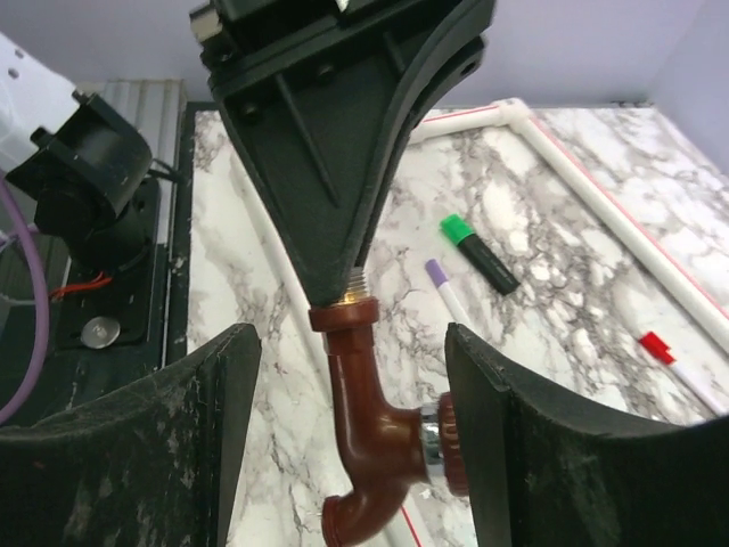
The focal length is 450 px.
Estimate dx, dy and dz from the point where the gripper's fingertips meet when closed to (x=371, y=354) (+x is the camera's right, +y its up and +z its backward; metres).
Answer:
(0.007, -0.009, -0.016)

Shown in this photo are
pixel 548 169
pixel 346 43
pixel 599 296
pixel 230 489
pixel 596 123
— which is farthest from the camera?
pixel 596 123

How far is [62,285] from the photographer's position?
39.9cm

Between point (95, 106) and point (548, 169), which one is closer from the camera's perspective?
point (95, 106)

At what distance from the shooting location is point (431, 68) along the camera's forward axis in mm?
151

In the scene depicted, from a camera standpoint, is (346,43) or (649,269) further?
(649,269)

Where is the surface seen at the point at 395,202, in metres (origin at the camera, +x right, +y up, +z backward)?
(0.032, 0.085, -0.513)

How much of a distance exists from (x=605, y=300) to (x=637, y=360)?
69 millimetres

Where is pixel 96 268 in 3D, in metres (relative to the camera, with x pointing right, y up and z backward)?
(-0.244, 0.008, -0.397)

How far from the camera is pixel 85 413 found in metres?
0.079

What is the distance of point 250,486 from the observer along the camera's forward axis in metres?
0.326

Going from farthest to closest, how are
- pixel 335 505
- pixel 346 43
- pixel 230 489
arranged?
pixel 335 505 → pixel 346 43 → pixel 230 489

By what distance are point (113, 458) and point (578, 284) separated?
487 mm

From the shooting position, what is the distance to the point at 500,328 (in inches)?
16.96

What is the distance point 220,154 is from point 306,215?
41.6cm

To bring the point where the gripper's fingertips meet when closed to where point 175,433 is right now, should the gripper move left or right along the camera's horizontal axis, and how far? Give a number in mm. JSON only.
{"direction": "left", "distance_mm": 32}

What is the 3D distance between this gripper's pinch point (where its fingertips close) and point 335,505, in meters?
0.072

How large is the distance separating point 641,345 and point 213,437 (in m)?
0.454

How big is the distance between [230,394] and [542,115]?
670 mm

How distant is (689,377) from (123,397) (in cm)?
49.6

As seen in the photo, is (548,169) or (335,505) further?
(548,169)

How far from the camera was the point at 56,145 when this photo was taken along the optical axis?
290 mm

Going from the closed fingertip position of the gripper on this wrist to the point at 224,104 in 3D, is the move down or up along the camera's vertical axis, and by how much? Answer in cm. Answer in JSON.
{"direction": "up", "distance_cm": 7.8}

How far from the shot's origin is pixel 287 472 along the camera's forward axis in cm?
33.5

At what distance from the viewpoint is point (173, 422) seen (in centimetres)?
8.6

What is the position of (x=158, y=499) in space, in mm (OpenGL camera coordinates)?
(-38, -41, -81)

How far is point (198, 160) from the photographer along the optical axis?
0.517 metres
